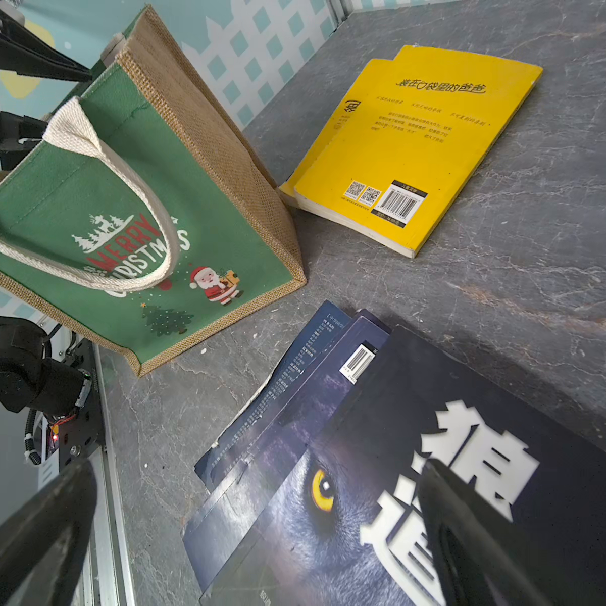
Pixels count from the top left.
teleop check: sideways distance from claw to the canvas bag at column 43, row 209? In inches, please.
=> left 6.9 in
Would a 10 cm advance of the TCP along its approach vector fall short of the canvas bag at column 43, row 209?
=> yes
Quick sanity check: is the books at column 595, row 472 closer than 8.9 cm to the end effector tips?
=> no
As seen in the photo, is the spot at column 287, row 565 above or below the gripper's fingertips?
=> below
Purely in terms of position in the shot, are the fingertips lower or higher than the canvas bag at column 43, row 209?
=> lower
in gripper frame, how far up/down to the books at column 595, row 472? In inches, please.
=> down 2.1 in
